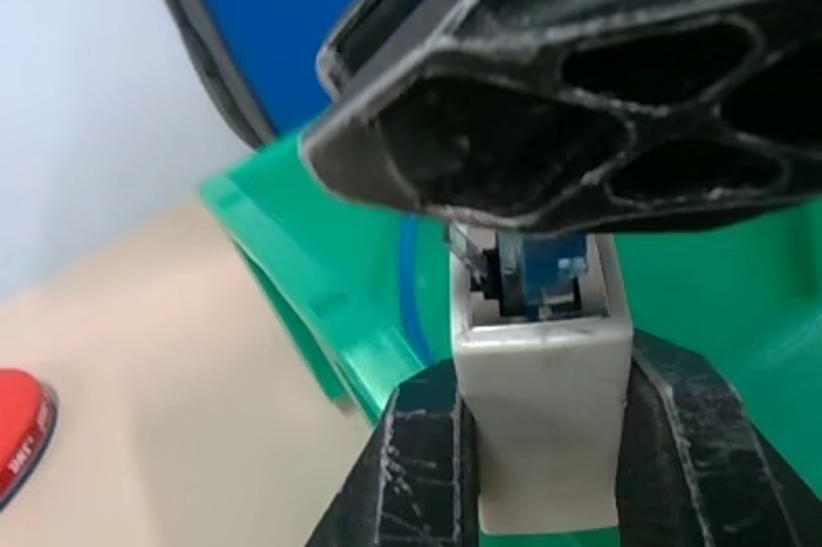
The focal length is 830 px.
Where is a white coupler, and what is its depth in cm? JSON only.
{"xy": [537, 398], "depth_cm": 8.3}
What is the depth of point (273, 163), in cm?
24.0
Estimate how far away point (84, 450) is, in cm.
33.2
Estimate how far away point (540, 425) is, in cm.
8.5
